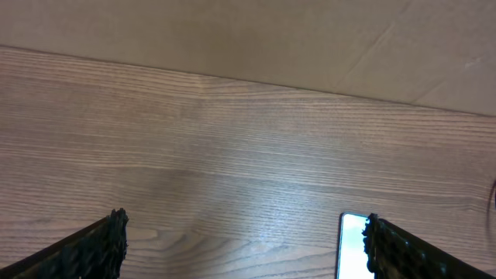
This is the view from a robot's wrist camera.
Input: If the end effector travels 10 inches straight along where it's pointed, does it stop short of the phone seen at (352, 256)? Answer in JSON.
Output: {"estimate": false}
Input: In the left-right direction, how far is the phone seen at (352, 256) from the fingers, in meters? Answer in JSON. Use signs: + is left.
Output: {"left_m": -0.150}
